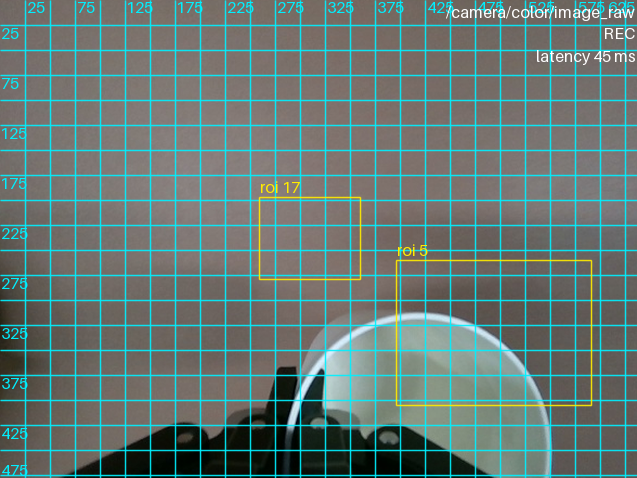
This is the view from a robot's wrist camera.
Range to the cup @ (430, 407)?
It's roughly 19.0cm from the lens.
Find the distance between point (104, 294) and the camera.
31.4cm from the camera.
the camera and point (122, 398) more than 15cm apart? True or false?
true
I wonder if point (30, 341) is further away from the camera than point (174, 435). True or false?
true
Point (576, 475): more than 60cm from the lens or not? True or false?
false
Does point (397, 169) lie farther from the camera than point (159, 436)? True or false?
true
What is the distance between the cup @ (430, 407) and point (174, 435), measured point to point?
12.3cm or so.
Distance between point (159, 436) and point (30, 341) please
Best guess: 27.5cm.
